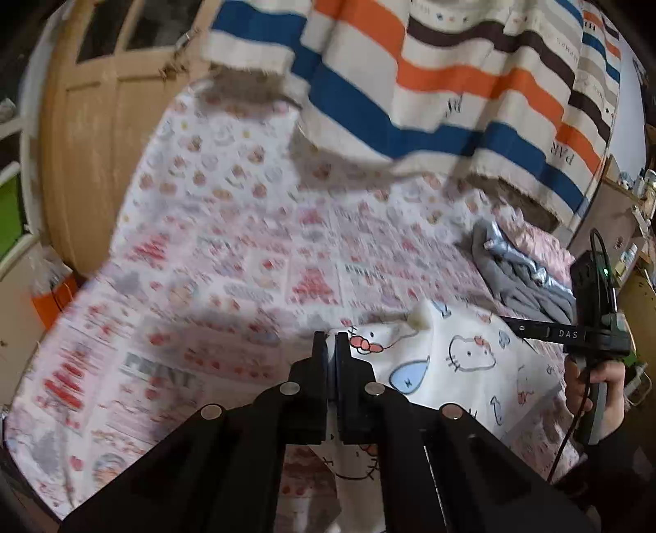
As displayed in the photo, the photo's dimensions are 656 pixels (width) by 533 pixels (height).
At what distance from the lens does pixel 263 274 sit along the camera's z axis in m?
0.246

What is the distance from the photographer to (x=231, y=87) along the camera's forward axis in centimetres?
34.9

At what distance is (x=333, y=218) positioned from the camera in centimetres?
40.1

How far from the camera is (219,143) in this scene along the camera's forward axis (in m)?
0.392

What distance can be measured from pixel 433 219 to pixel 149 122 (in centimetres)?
79.8

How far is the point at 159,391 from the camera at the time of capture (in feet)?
0.393

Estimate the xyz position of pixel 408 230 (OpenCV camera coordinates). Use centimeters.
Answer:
(16.8, -8.8, 48.9)

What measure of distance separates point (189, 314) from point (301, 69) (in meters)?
0.432

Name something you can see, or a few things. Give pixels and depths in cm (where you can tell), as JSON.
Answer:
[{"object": "pink-and-white patterned bedsheet", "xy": [254, 254], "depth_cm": 26.8}, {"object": "wooden door", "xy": [90, 135]}, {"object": "striped curtain", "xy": [431, 74], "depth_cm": 29.9}, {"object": "white pants", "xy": [458, 361]}]

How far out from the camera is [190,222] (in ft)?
0.893

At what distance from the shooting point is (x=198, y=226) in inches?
10.79

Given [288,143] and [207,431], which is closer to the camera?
[207,431]

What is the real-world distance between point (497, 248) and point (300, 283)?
1.285 feet

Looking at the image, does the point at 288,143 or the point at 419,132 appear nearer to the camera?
the point at 419,132

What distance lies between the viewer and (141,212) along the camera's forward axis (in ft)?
1.205

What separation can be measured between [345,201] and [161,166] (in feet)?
1.216

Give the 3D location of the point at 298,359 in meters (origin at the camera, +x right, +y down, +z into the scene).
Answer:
(-0.021, 0.064, 0.180)

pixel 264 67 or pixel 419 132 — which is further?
pixel 419 132
